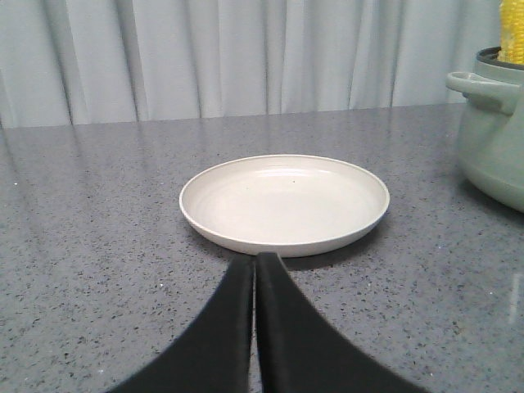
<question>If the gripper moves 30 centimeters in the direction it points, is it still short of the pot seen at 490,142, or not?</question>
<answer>no</answer>
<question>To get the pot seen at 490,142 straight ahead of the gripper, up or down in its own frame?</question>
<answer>down</answer>
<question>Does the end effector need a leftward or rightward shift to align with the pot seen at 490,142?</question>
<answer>right</answer>
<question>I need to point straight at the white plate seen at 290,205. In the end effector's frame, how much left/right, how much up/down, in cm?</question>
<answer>4.3 centimeters right, 10.2 centimeters down</answer>
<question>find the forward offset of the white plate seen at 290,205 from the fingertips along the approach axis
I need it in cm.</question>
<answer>26.9 centimeters</answer>
